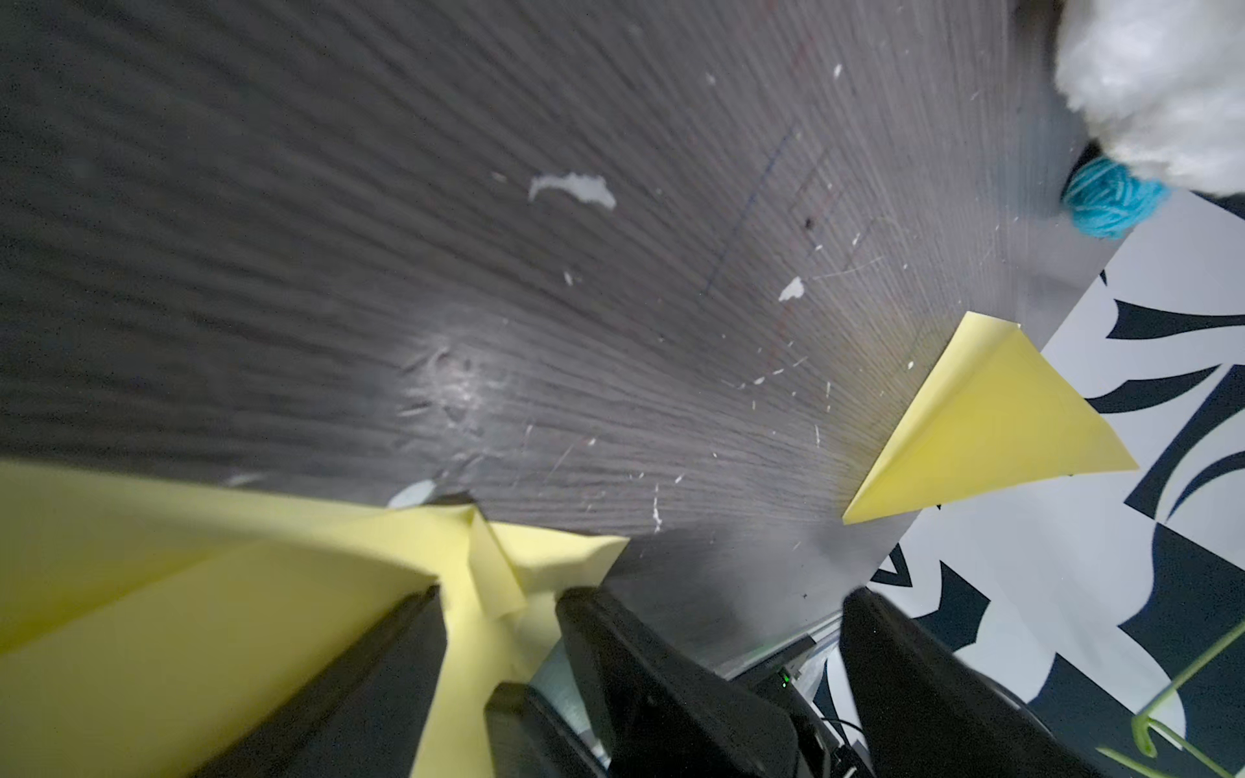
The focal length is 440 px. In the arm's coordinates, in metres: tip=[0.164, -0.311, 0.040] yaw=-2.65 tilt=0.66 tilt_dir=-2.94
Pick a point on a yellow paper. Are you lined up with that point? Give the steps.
Yellow paper: pixel (996, 425)
Where the gripper would land if lowered vertically: (566, 533)
Error right in the picture: about 0.274 m
Error up in the picture: about -0.089 m, ignoring height (the point only appears above the landing spot because of the viewpoint)
Picture right, in the arm's axes = (cos(yaw), sin(yaw)) = (cos(-2.65), sin(-2.65)) = (-0.882, -0.472)
Picture up, in the arm's axes = (-sin(yaw), cos(yaw)) = (0.472, -0.882)
Move = error right * picture right + error up * picture up = 0.274 * (-0.882, -0.472) + (-0.089) * (0.472, -0.882) = (-0.284, -0.051) m
Target = tip + move = (0.164, -0.311) + (-0.284, -0.051) = (-0.120, -0.362) m
Length of the move = sqrt((-0.284)^2 + (-0.051)^2) = 0.289 m
Lined up (within 0.02 m)? 0.289 >= 0.02, so no
